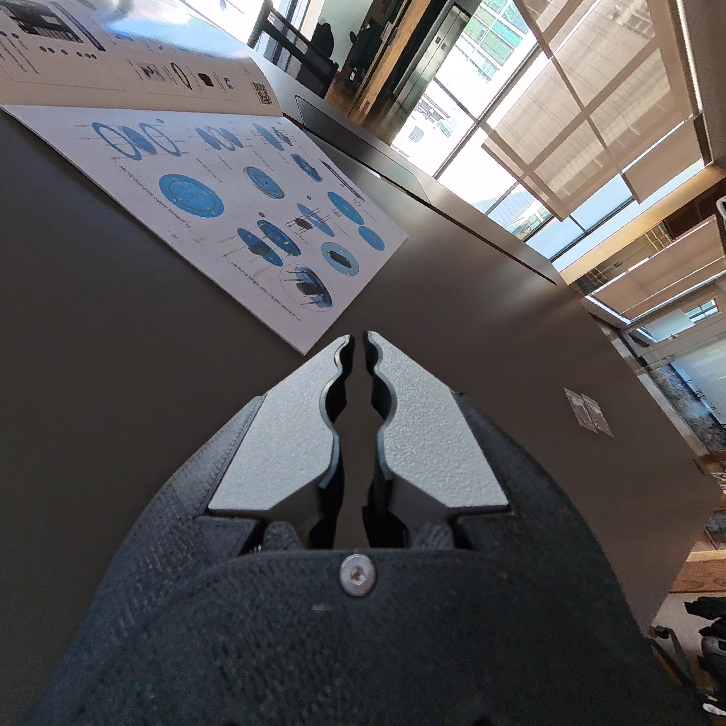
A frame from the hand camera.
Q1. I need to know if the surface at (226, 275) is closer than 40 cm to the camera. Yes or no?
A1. Yes.

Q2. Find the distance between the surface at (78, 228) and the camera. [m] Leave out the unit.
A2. 0.153

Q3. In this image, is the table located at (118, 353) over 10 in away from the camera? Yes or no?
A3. No.

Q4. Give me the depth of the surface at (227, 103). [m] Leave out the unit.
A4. 0.299

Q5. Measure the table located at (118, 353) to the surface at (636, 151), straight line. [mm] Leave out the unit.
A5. 6184

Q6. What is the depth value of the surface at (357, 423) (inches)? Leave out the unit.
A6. 7.5

